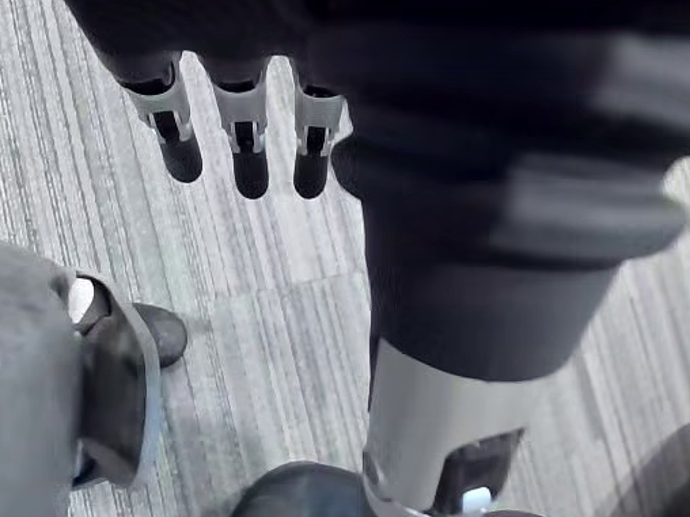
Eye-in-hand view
**please estimate depth for the spot at pixel [386, 224]
Tell me briefly.**
About 6.5cm.

**Camera-to-spot at pixel [512, 289] range? Tell me briefly.**
Roughly 6.3cm from the viewpoint.

**Determine whether the spot at pixel [34, 174] is positioned farther from the camera than the spot at pixel [356, 443].**
No.

